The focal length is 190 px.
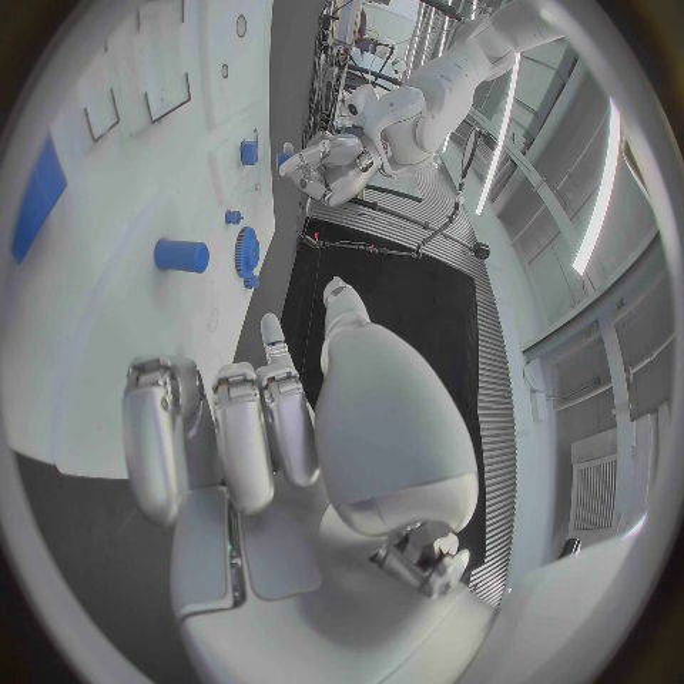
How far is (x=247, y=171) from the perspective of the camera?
0.19 metres

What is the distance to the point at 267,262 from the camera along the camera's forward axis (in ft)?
1.31

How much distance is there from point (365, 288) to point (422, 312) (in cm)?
39.7

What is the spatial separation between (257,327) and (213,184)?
0.27m

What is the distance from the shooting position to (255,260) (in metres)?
0.27

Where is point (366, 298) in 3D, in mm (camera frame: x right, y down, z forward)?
(178, -199, 1080)

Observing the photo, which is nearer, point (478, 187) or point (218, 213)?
point (218, 213)

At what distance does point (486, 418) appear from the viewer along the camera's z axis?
113.1cm

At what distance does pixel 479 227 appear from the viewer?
1873mm

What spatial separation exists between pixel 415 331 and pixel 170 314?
1167 mm

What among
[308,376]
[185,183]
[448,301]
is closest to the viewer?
[185,183]

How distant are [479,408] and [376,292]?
3.328 ft

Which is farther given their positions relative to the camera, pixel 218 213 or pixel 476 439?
pixel 476 439

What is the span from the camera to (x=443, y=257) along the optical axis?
1.40 m

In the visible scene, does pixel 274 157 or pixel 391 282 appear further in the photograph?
pixel 391 282

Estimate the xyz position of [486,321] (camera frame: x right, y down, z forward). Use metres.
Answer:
(1.319, -0.146, 1.375)

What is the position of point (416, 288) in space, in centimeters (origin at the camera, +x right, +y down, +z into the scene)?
(53.5, -28.3, 118.8)

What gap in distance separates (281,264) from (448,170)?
3.06 metres

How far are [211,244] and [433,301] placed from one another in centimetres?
131.0

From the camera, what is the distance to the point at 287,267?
62.8cm

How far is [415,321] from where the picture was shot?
1127mm

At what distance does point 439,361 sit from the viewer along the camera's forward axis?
1.10 m

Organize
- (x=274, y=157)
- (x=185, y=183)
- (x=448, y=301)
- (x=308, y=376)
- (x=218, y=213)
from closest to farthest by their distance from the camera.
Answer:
(x=185, y=183)
(x=218, y=213)
(x=274, y=157)
(x=308, y=376)
(x=448, y=301)
